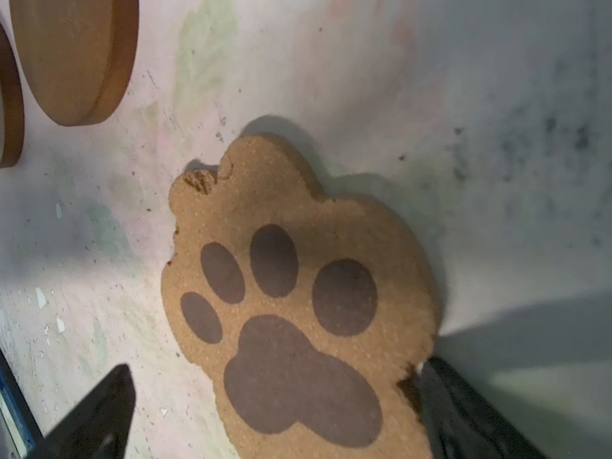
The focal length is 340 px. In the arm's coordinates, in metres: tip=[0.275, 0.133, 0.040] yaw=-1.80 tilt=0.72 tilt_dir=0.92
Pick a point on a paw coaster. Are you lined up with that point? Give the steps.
Paw coaster: pixel (295, 313)
Spot straight below the gripper: (309, 341)
Gap right in the image ≈ -0.006 m
Gap up in the image ≈ 0.007 m
Image right, in the arm's axes = (cos(yaw), sin(yaw)) = (cos(-1.80), sin(-1.80)) = (-0.227, -0.974)
Image up, in the arm's axes = (-sin(yaw), cos(yaw)) = (0.974, -0.227)
Move = gap right × image right + gap up × image up = -0.006 × (-0.227, -0.974) + 0.007 × (0.974, -0.227) = (0.008, 0.004) m
New position = tip + move = (0.275, 0.133) + (0.008, 0.004) = (0.283, 0.137) m
Distance to move = √(0.008² + 0.004²) = 0.009 m
Lined up (within 0.02 m)? 0.009 < 0.02, so yes
